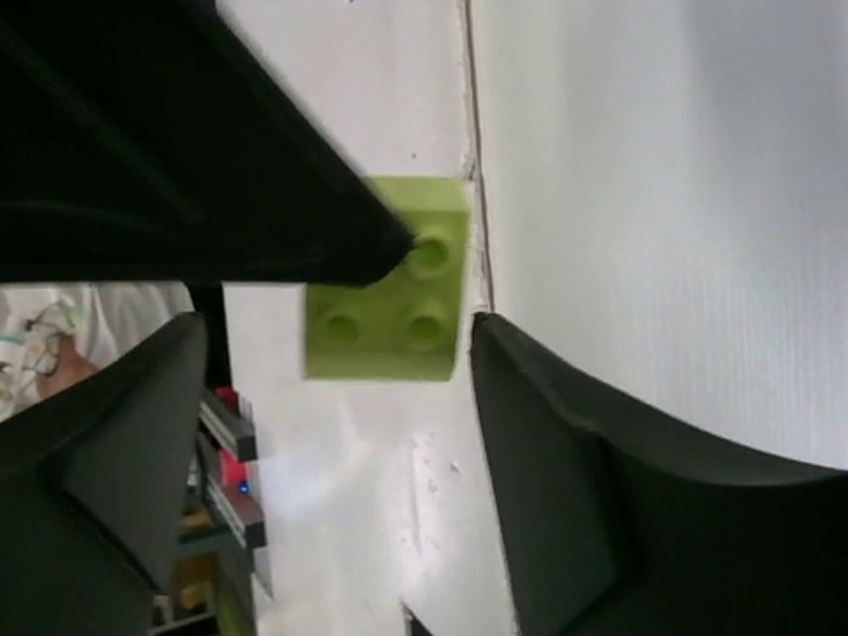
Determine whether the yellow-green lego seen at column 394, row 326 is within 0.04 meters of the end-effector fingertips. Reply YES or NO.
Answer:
YES
